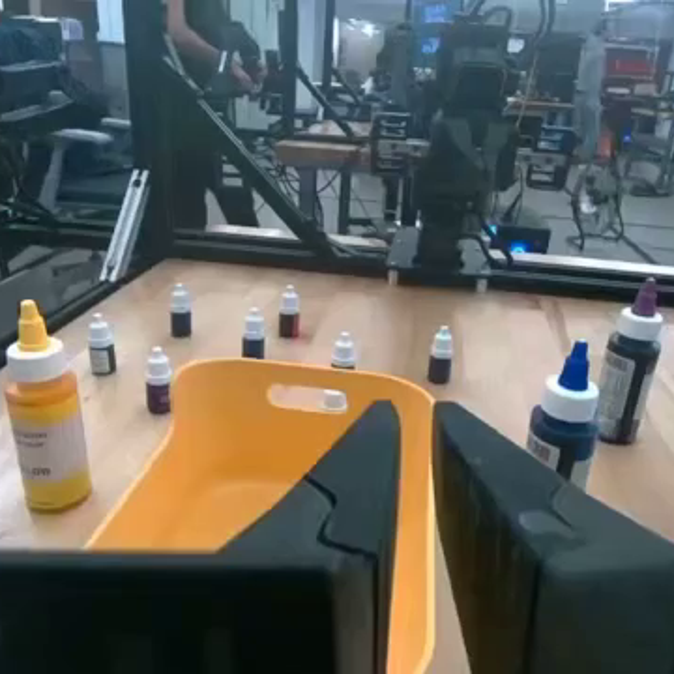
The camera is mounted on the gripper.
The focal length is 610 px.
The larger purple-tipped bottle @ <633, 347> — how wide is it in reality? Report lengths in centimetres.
3.2 centimetres
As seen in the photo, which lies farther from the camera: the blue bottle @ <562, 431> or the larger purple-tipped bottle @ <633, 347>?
the larger purple-tipped bottle
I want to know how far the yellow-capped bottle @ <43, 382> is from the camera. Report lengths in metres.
0.310 metres
